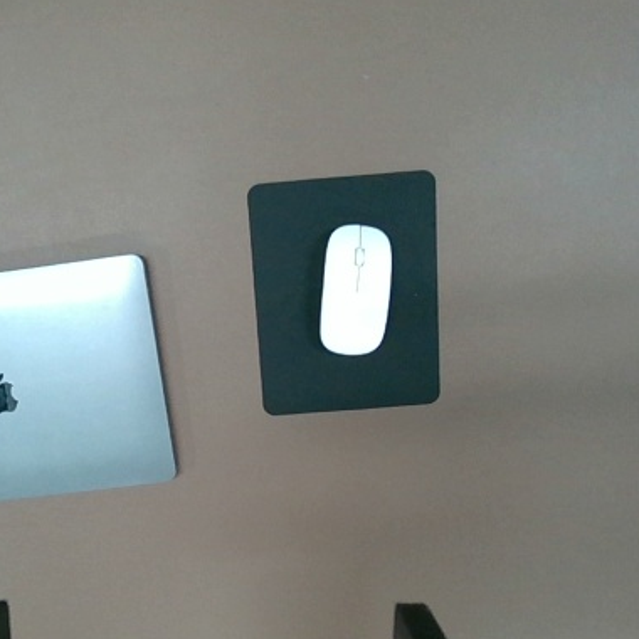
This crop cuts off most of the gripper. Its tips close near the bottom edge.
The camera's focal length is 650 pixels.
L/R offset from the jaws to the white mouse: 0.11 metres to the right.
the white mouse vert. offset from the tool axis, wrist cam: 0.14 metres up.
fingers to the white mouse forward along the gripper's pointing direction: 0.41 metres.
